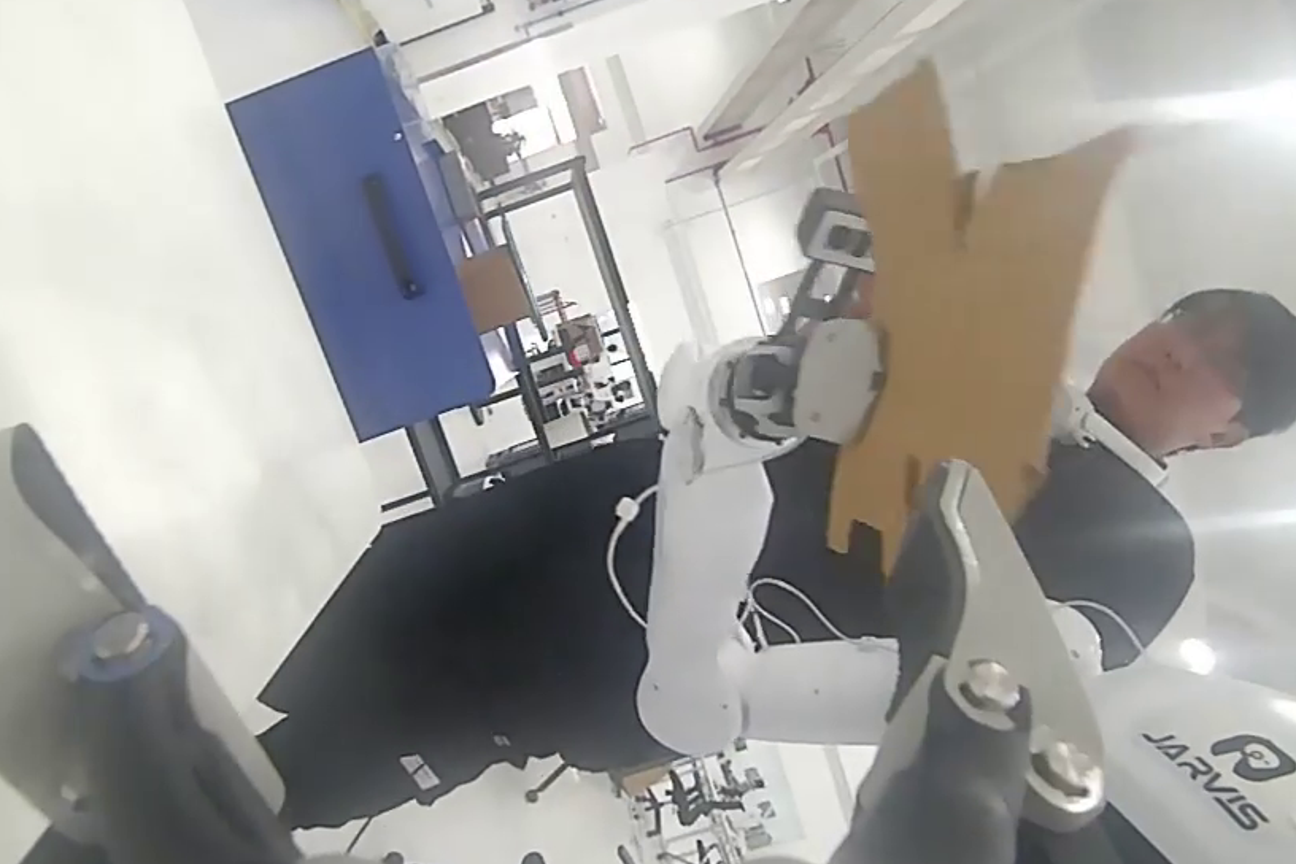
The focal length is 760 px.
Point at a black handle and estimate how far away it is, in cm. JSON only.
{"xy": [372, 186], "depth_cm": 81.3}
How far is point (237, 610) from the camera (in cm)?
46.3
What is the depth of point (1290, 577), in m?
4.417
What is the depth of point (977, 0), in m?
5.635
